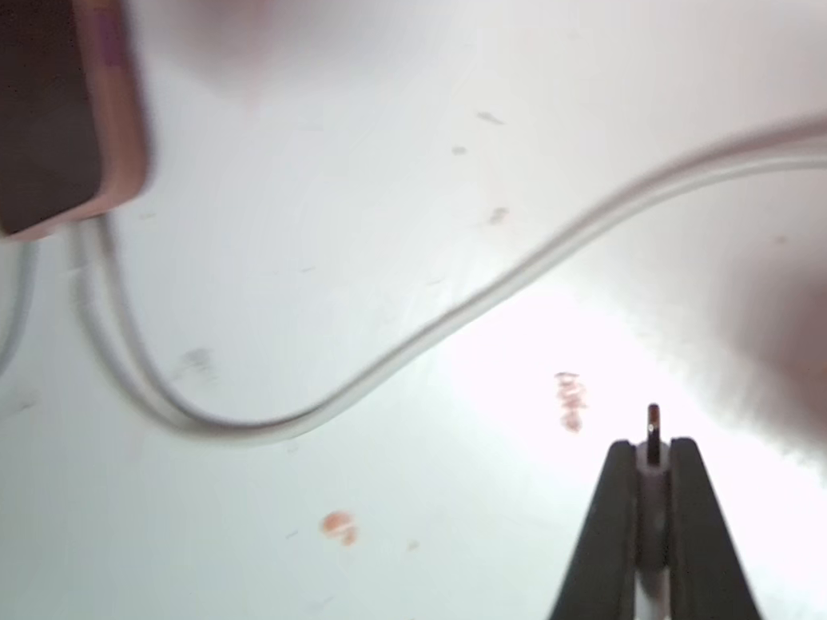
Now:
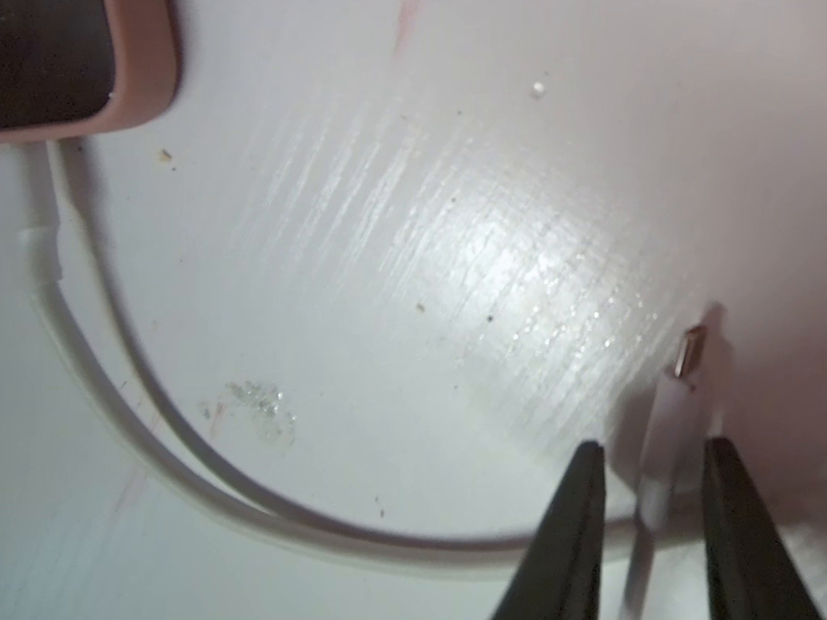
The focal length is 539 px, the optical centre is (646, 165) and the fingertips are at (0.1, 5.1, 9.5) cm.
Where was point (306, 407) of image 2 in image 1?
[225, 355]
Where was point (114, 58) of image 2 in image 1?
[110, 159]
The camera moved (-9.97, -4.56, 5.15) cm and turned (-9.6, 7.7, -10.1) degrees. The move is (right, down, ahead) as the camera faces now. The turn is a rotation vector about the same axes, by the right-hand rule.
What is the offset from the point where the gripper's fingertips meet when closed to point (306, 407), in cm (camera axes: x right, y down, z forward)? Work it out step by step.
In image 1: (225, 355)
Lens distortion: small
Without the rotation = (225, 355) rotated by (9.6, -7.7, 10.1) degrees = (90, 187)
Parallax in y = 187 - 407 = -220 px
Pixels from centre = 187 - 165 = 22 px
Depth = (focal length * move down - pixels from centre * move ahead) / parallax = (539 * (-4.56) - 22 * 5.15) / (-220) = (-2457.84 - 113.3) / (-220) = -2571.14 / (-220) = 11.7 cm
Right of the camera ≈ -7.4 cm
Down from the camera ≈ 4.9 cm
Offset = (right, down, depth) - fingertips = (-7.4, 4.9, 11.7) - (0.1, 5.1, 9.5) = (-7.5, -0.2, 2.2) cm
Would closing now pinch that exact spot? no
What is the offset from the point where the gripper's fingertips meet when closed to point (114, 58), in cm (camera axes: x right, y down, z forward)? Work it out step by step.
In image 1: (110, 159)
Lens distortion: small
Without the rotation = (110, 159) rotated by (9.6, -7.7, 10.1) degrees = (-60, -63)
Parallax in x = -60 - 114 = -174 px
Pixels from centre = -60 - 646 = -706 px
Depth = (focal length * move right - pixels from centre * move ahead) / parallax = (539 * (-9.97) - (-706) * 5.15) / (-174) = (-5373.83 - (-3635.9)) / (-174) = -1737.93 / (-174) = 10.0 cm
Right of the camera ≈ -9.9 cm
Down from the camera ≈ -1.8 cm
Offset = (right, down, depth) - fingertips = (-9.9, -1.8, 10.0) - (0.1, 5.1, 9.5) = (-10.0, -6.9, 0.5) cm
Would closing now pinch that exact spot? no
